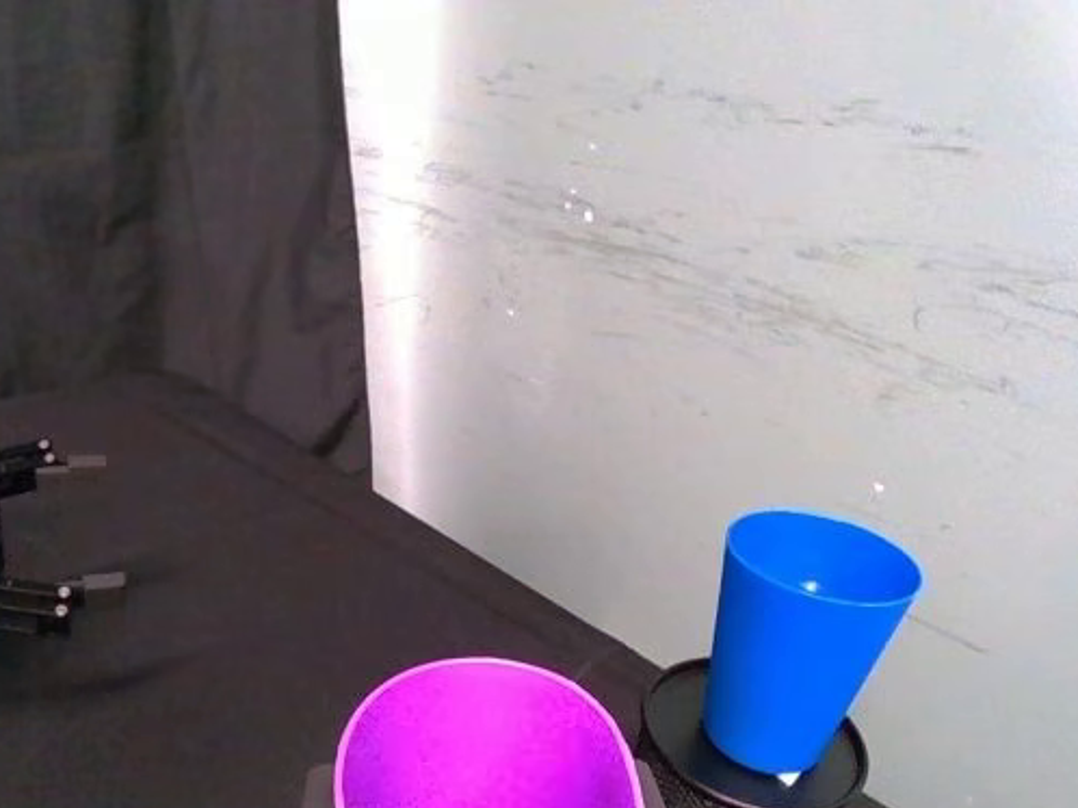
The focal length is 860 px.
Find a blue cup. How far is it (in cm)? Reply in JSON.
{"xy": [814, 601], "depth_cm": 26.4}
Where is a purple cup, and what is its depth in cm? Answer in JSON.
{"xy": [488, 780], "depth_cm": 17.1}
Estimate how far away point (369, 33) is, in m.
0.933
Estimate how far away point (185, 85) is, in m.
0.795
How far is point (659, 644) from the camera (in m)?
0.872
